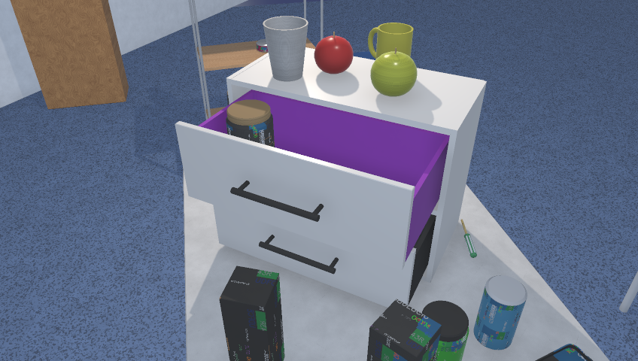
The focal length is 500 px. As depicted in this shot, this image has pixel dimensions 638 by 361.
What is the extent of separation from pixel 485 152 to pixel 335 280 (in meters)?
2.05

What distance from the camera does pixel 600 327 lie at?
1.80 meters

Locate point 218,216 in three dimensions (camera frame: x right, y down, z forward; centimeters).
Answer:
(-20.6, 7.5, 103.0)

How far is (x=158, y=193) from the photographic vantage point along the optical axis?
8.104 feet

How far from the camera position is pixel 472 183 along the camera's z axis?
99.82 inches

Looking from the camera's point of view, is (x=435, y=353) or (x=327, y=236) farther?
(x=327, y=236)

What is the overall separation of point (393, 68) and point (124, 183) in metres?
2.04

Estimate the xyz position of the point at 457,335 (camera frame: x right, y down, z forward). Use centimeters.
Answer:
(20.8, 23.4, 75.7)

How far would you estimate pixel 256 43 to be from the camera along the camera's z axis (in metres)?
2.25

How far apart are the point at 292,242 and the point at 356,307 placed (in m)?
0.17

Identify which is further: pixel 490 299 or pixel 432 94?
pixel 432 94

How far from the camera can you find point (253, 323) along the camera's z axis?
2.353 ft

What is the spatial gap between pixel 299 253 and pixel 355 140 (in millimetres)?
244

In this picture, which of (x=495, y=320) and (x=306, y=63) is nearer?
(x=495, y=320)

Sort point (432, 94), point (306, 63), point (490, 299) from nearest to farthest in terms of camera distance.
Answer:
point (490, 299) → point (432, 94) → point (306, 63)

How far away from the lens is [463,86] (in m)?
0.94

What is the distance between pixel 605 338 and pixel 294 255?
1403 millimetres

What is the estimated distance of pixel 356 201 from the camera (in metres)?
0.75

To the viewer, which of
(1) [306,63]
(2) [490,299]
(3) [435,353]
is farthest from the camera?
(1) [306,63]

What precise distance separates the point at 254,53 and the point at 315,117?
1.37 meters

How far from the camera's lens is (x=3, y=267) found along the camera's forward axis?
6.750 ft

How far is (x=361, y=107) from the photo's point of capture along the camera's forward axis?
0.87 metres

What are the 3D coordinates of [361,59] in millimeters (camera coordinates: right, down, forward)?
(89, -254, 1050)
